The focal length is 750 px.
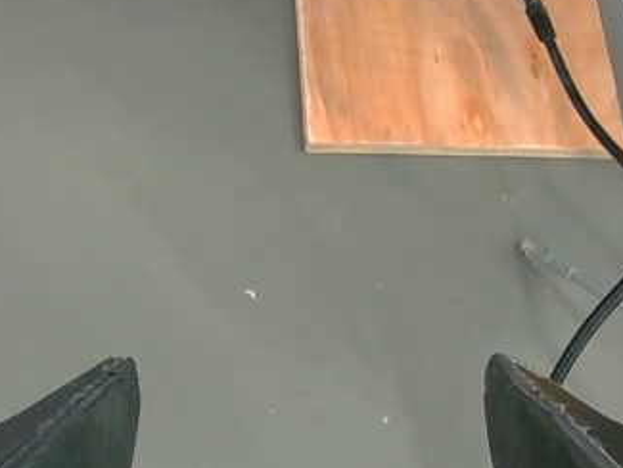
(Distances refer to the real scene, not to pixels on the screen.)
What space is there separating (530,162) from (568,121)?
39mm

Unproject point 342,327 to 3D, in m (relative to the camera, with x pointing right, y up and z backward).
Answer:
(0.018, -0.056, -0.444)

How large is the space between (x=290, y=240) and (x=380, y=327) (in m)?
0.08

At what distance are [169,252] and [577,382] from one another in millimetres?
262

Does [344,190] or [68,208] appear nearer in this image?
[68,208]

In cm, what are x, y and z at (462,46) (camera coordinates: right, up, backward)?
(10.3, 12.7, -52.1)

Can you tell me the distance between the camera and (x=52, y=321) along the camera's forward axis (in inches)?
16.41

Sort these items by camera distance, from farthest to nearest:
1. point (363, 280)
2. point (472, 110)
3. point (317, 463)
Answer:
point (472, 110) > point (363, 280) > point (317, 463)

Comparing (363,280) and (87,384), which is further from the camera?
(363,280)

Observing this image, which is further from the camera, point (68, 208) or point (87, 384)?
point (68, 208)

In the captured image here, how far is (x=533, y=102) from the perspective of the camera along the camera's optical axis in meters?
0.51

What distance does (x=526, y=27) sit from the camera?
53.7 cm

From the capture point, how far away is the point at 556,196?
1.652 feet

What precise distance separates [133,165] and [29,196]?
63 mm

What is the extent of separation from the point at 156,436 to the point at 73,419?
1.019 ft

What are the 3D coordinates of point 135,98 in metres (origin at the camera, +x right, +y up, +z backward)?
(-0.111, 0.085, -0.477)

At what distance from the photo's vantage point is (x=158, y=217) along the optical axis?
1.477 ft

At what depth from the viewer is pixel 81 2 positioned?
49.6 centimetres

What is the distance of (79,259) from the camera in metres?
0.43

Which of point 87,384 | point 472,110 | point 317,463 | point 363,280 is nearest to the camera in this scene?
point 87,384

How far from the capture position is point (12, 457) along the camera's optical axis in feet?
0.30

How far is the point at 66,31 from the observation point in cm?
48.6

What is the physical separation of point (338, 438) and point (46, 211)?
215mm
